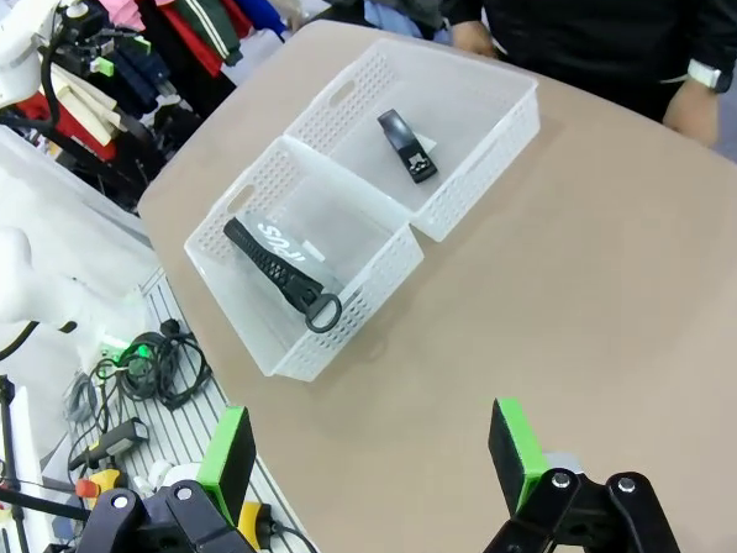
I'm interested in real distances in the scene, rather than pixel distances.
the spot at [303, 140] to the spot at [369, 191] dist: 8 in
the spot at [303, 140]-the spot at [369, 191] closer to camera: the spot at [369, 191]
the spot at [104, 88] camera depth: 63 in
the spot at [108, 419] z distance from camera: 32 in
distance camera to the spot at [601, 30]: 18 in
